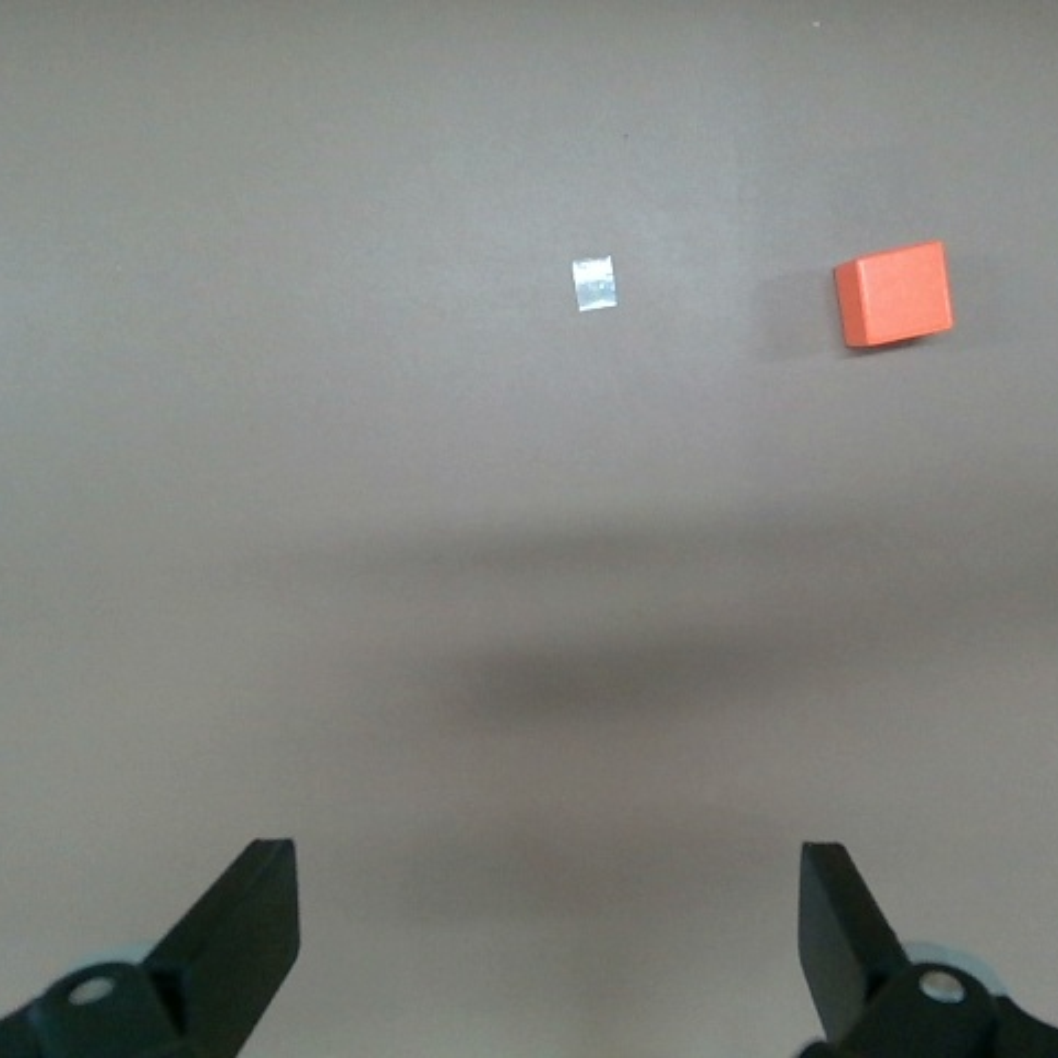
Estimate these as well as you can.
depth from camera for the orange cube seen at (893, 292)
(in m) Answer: 0.482 meters.
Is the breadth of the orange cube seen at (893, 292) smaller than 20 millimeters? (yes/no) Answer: No.
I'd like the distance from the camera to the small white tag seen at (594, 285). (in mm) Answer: 526 millimeters.
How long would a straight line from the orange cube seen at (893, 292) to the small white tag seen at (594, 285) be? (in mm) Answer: 177 millimeters.
